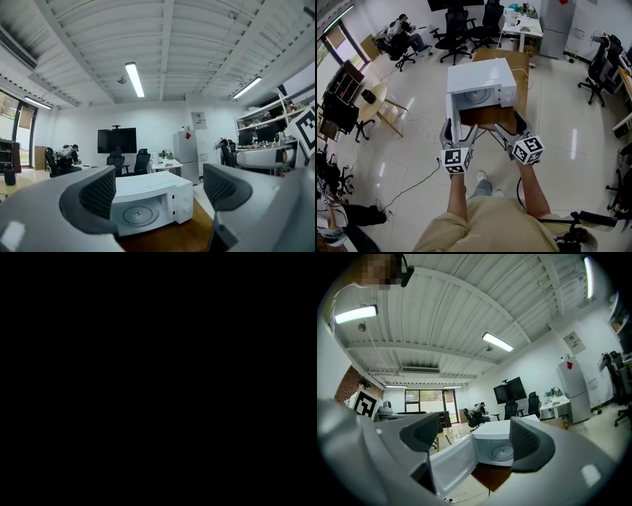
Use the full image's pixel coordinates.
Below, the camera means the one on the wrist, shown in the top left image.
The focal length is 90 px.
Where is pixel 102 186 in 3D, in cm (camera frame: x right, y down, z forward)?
(-4.3, 4.8, 6.0)

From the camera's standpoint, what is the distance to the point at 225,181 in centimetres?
5.3

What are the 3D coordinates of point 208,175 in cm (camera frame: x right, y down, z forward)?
(4.7, 4.6, 7.3)

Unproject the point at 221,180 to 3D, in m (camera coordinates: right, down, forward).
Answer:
(0.048, 0.042, 0.056)

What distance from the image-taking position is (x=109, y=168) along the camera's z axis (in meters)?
0.075

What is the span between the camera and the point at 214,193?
0.203ft

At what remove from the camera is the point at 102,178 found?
6.1cm

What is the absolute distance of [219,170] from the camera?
6.3cm

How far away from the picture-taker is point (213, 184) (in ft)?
0.214

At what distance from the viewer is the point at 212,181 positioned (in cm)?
6.7

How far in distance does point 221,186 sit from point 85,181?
0.097 meters

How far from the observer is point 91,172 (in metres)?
0.059

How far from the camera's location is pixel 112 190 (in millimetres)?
72
